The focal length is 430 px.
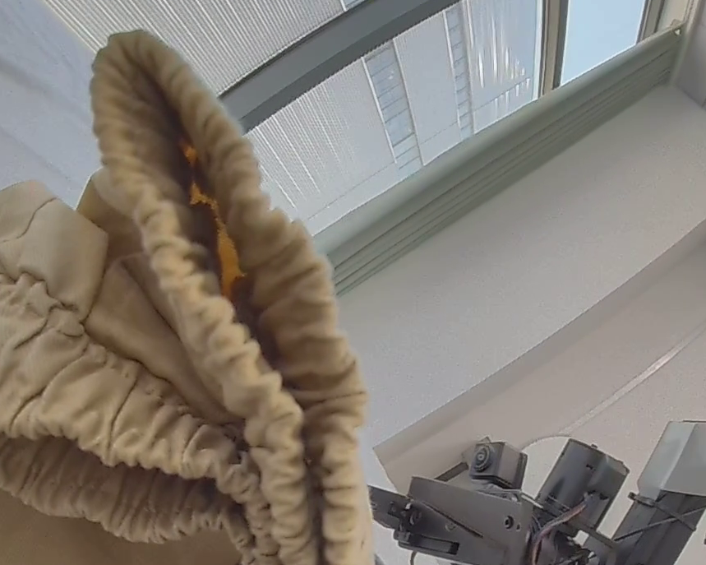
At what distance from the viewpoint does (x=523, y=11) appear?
1.659 metres

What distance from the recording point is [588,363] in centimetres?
248.4

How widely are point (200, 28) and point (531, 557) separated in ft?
4.620

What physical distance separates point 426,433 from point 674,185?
192.5cm

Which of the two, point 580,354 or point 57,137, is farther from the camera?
point 580,354

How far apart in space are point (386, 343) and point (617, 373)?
156.1 cm

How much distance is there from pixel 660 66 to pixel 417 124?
1.679 meters

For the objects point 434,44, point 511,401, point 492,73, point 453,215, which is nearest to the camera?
point 434,44

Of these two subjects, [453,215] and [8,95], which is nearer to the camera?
[8,95]

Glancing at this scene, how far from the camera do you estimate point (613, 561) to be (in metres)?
0.269

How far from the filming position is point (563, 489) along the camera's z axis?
296mm

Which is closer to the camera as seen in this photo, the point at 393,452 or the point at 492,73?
the point at 492,73

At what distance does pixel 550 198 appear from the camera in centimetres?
213.6

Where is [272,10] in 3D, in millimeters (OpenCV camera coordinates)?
(-229, -852, 1200)

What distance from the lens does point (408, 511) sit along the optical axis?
287 mm

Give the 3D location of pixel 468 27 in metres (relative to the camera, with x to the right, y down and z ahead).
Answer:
(0.471, -1.011, 1.565)

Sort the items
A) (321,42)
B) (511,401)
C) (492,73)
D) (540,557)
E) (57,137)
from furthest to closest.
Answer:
(511,401) → (492,73) → (321,42) → (57,137) → (540,557)

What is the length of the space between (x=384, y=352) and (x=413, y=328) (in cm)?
18.4

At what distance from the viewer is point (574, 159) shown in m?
2.178

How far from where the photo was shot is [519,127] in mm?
1883

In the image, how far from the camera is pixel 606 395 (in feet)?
7.875

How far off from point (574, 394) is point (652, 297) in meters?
0.852

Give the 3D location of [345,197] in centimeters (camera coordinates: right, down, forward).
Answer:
(-3.0, -38.7, 194.5)
